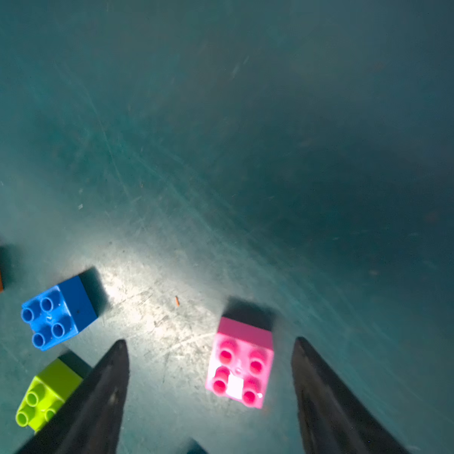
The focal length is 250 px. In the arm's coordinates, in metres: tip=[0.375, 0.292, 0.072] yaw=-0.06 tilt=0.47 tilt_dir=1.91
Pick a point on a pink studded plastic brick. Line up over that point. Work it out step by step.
Pink studded plastic brick: pixel (241, 360)
Spot straight below the gripper: (224, 304)
Error right in the picture ≈ 0.012 m
Error up in the picture ≈ -0.019 m
Picture right, in the arm's axes = (cos(yaw), sin(yaw)) = (cos(-0.06), sin(-0.06)) = (0.998, -0.060)
Picture up, in the arm's axes = (-sin(yaw), cos(yaw)) = (0.060, 0.998)
Move = error right · picture right + error up · picture up = 0.012 · (0.998, -0.060) + (-0.019) · (0.060, 0.998) = (0.011, -0.020) m
Target = tip + move = (0.375, 0.292) + (0.011, -0.020) = (0.386, 0.272) m
Distance to move = √(0.011² + (-0.020)²) = 0.023 m
Lined up to begin with (within 0.02 m)? 0.023 ≥ 0.02, so no
